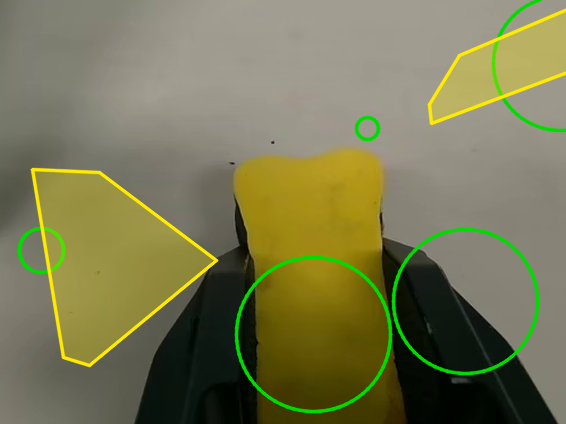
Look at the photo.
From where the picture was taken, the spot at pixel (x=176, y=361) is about 0.064 m away.
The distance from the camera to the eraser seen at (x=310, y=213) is 0.095 m.
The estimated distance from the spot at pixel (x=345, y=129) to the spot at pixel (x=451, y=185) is 0.034 m.
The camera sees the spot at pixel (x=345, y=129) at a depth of 0.131 m.
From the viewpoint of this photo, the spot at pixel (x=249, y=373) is 0.067 m away.
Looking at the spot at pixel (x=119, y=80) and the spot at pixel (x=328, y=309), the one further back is the spot at pixel (x=119, y=80).
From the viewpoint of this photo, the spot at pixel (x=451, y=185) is 0.127 m away.
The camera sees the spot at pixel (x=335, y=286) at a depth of 0.087 m.
